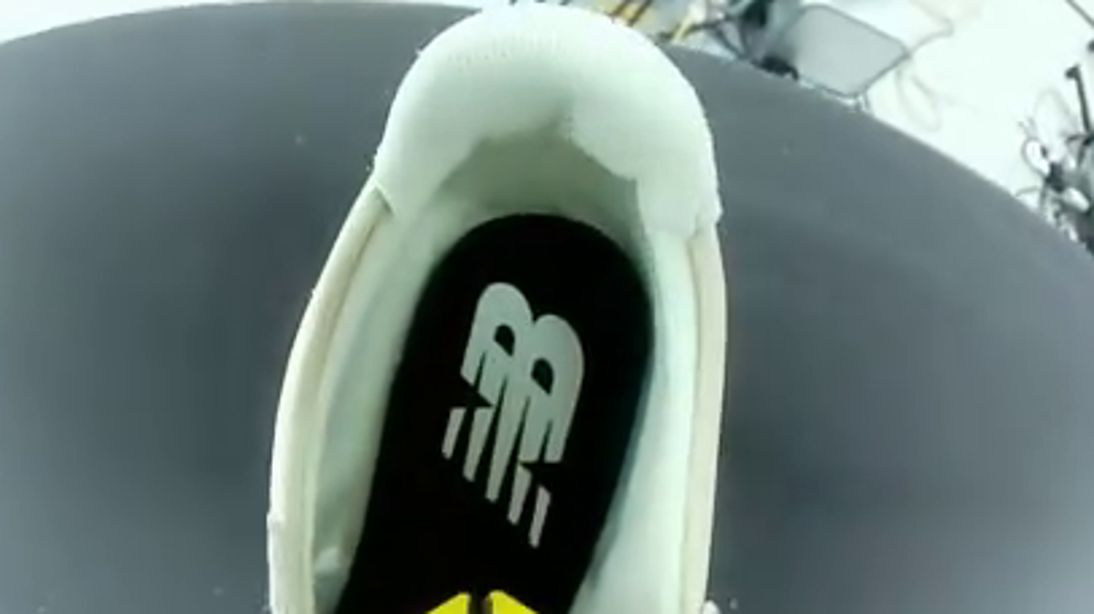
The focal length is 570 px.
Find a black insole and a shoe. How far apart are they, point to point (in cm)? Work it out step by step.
Black insole: pixel (526, 348), depth ~ 12.7 cm
Shoe: pixel (497, 421), depth ~ 12.9 cm
Offset in the image plane ~ 1.8 cm
Depth offset = 12.9 - 12.7 = 0.2 cm
Distance = sqrt(offset in the image plane**2 + depth offset**2) = sqrt(1.8**2 + 0.2**2) = 1.8 cm
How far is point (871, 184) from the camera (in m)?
0.18
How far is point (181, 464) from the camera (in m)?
0.18
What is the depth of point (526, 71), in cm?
7.4
